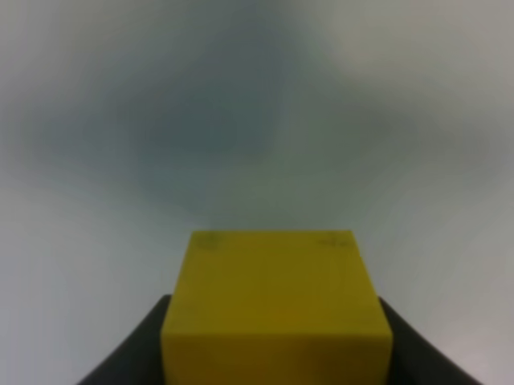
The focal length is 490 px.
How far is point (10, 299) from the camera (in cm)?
20.3
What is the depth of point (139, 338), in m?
0.097
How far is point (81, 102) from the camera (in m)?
0.167
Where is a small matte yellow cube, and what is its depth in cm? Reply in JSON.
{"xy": [274, 308], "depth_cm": 10.0}
